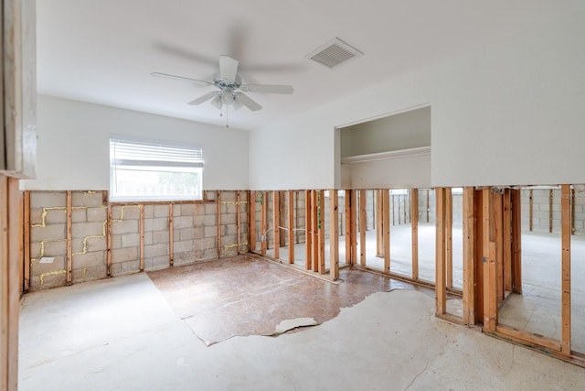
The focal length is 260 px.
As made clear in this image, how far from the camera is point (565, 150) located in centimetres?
218

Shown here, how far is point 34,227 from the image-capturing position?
377cm

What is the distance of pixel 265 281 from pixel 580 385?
338cm

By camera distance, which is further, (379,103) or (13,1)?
(379,103)

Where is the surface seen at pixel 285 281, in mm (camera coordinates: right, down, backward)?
(-109, 1364, -4133)

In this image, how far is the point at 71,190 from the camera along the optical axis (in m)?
4.04

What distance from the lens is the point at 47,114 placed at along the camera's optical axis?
3824 mm

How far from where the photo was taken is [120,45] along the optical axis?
2.53m

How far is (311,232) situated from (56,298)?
375 centimetres

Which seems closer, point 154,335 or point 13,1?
point 13,1

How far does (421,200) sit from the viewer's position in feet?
40.9

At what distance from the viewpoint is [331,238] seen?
13.8 ft

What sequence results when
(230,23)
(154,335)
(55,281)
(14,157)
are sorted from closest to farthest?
(14,157), (230,23), (154,335), (55,281)

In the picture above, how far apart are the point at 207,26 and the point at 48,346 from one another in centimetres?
326

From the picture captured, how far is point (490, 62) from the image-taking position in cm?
255

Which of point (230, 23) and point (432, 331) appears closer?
point (230, 23)

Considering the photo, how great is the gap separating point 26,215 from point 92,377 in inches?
118

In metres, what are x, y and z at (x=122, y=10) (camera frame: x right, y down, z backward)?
(-1.34, -1.46, -2.06)

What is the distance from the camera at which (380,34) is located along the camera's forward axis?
2.36 metres

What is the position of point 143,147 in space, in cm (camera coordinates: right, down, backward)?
(-263, -84, -461)

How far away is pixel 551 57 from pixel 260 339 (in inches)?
142

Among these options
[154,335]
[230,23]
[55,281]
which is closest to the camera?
[230,23]

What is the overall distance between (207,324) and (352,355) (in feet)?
5.03
